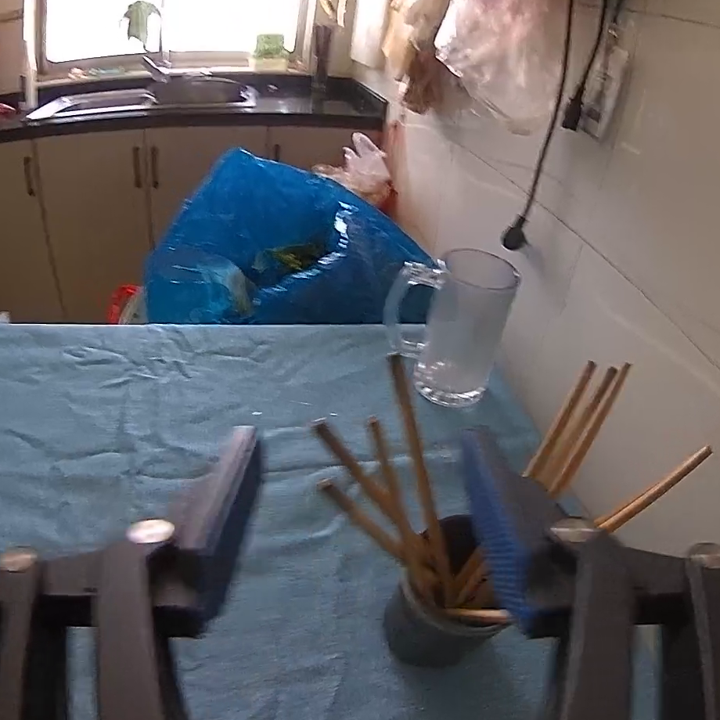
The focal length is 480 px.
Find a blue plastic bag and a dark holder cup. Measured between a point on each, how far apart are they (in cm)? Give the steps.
Blue plastic bag: pixel (271, 243), depth ~ 81.2 cm
Dark holder cup: pixel (418, 631), depth ~ 23.8 cm
Gap in the image plane ~ 36.3 cm
Depth gap = 81.2 - 23.8 = 57.4 cm
Straight-line distance = sqrt(gap in the image plane**2 + depth gap**2) = sqrt(36.3**2 + 57.4**2) = 67.9 cm
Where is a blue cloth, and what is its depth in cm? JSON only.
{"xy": [45, 437], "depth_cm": 37.5}
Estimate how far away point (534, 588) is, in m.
0.062
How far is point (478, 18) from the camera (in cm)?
53.7
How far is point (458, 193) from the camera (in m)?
0.912
